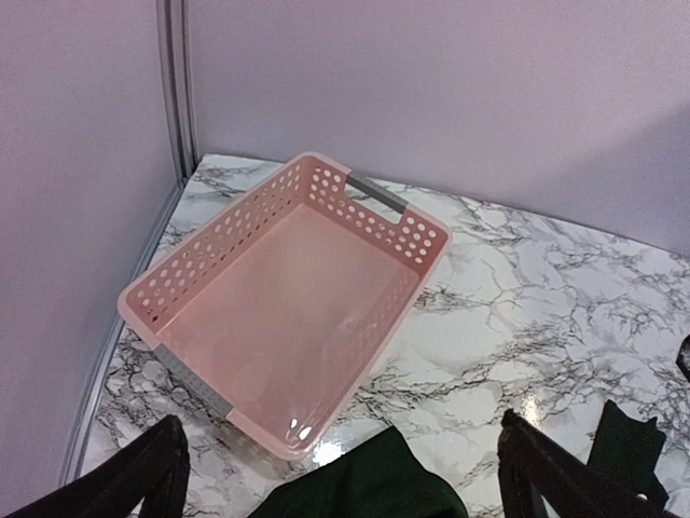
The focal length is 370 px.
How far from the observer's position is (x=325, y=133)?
1.681ft

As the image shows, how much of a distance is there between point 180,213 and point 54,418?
0.989 feet

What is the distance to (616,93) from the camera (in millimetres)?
394

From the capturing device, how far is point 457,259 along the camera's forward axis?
1.599 feet

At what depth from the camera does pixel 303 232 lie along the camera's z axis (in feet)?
1.528

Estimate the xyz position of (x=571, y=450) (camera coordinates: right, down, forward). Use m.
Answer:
(0.273, 0.234, 0.334)

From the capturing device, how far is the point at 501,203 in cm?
58.4

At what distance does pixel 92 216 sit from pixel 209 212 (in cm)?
16.8

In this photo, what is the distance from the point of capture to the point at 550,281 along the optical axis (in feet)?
1.624

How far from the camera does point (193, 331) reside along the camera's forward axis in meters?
0.360

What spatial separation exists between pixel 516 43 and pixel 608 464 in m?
0.537

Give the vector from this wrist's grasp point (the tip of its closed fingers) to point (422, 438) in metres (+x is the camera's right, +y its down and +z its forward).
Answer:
(0.080, 0.133, 0.239)

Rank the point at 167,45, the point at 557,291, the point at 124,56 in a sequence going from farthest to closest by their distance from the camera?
the point at 557,291, the point at 167,45, the point at 124,56

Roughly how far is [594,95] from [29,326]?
71.1 centimetres

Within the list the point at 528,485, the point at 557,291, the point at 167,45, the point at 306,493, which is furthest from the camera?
the point at 557,291

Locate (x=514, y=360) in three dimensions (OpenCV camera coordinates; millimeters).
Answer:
(211, 131, 402)

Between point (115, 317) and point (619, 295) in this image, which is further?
point (619, 295)

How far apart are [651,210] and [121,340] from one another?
0.893 meters

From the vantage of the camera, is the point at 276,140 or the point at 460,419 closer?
the point at 460,419

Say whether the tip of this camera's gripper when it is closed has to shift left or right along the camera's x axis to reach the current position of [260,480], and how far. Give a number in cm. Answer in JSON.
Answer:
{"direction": "left", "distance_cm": 7.4}

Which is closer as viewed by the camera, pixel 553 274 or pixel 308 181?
pixel 308 181

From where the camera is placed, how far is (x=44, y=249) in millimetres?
248

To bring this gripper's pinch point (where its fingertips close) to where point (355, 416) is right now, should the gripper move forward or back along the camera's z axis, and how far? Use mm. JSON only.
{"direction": "forward", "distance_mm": 245}

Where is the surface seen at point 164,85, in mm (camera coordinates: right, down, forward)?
(-242, -229, 427)

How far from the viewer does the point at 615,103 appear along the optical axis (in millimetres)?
406

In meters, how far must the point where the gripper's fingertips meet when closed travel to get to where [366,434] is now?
0.267

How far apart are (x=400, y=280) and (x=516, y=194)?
28.6 cm
